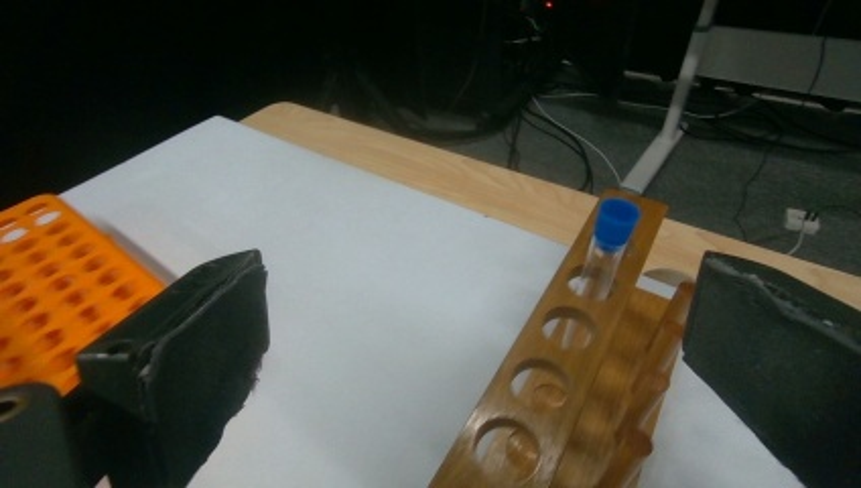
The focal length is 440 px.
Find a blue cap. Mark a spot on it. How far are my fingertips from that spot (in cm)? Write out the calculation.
Where the fingertips would meet: pixel (464, 269), depth ≈ 11.2 cm
Blue cap: pixel (618, 210), depth ≈ 18.2 cm
Forward = object depth - fingertip depth = 18.2 - 11.2 = 7.0 cm
Right of the fingertips ≈ 6.9 cm
Down from the fingertips ≈ -2.0 cm
Distance = sqrt(forward^2 + right^2 + down^2) = sqrt(7.0^2 + 6.9^2 + (-2.0)^2) = 10.0 cm
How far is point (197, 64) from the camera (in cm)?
112.9
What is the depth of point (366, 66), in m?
1.546
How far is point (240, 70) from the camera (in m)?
1.255
